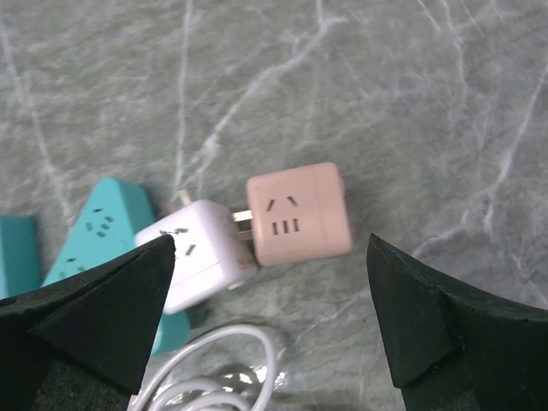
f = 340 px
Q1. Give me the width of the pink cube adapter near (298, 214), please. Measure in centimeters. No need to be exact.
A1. about 6 cm

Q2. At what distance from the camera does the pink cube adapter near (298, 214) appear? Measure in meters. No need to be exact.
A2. about 0.20 m

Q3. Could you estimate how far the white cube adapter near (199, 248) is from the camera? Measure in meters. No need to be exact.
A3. about 0.21 m

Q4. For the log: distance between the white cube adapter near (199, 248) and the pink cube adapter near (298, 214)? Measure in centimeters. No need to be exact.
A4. about 6 cm

